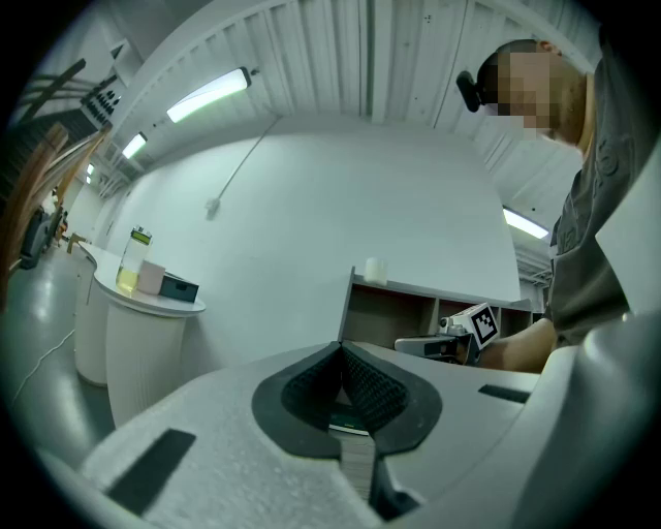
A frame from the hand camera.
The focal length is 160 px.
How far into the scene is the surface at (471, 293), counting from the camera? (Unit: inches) 23 inches
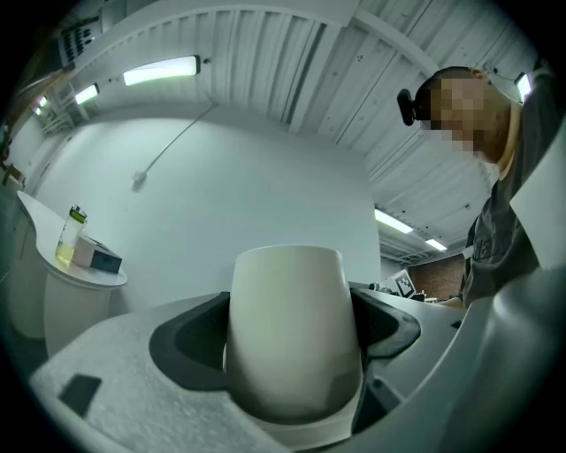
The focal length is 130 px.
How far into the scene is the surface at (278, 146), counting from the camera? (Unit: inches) 44 inches
